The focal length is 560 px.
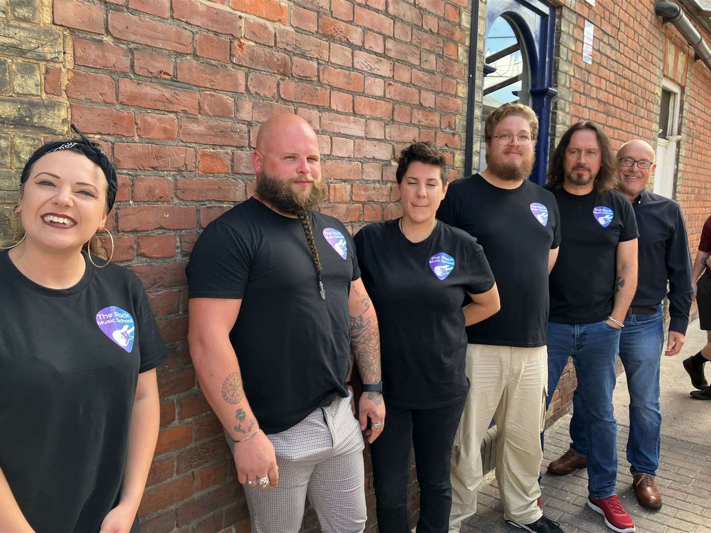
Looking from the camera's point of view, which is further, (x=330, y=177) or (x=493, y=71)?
(x=493, y=71)

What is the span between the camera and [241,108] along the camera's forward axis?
215cm

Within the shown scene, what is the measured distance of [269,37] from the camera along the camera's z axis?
2.23 meters

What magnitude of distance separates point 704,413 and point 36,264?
17.2 ft

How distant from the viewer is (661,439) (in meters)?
4.27

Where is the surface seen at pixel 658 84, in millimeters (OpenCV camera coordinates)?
(3337, -2010, 6156)

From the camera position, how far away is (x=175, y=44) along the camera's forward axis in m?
1.92

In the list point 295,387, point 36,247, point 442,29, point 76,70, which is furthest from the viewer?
point 442,29

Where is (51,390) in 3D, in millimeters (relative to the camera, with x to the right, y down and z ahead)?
(-729, 297, 1339)

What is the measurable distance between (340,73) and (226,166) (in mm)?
780

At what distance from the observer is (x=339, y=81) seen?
2.56 m

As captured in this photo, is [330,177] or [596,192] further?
[596,192]

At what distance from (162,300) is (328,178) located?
3.19 ft

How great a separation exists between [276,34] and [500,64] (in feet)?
8.20

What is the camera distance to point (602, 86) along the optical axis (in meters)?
4.94

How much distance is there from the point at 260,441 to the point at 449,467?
1135 mm

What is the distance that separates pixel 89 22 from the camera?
5.56ft

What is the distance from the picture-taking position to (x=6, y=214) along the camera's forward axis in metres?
1.58

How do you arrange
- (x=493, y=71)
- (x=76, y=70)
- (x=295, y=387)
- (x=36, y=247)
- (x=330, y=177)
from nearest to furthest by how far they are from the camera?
(x=36, y=247) → (x=76, y=70) → (x=295, y=387) → (x=330, y=177) → (x=493, y=71)

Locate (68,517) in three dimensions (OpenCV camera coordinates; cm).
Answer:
(-74, 65, 144)

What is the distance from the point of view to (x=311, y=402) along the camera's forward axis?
6.79ft

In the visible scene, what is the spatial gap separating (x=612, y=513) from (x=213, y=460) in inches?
91.3

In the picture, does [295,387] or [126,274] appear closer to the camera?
[126,274]
